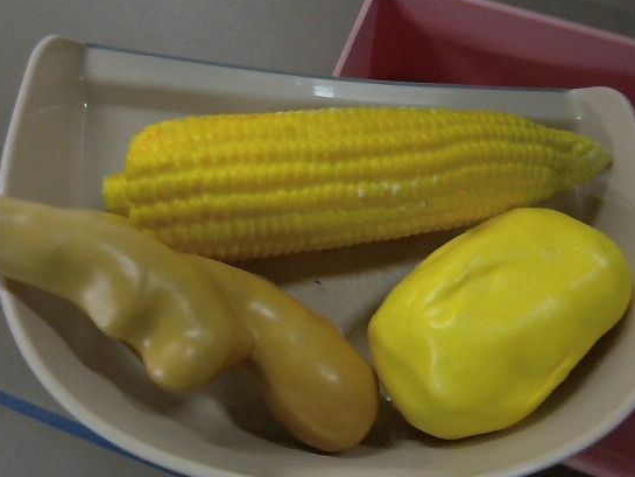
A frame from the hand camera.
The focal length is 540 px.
How far away does the beige dustpan seen at (55,103) sit from the point where this was shot in m? Answer in JSON.
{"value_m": 0.206}
Estimate how far from the lens the corn cob seen at (345,177) is. Report lengths in m. Answer in JSON.
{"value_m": 0.173}
What's the distance to the ginger root seen at (183,311) from the camera position in m? Answer in JSON.
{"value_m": 0.143}
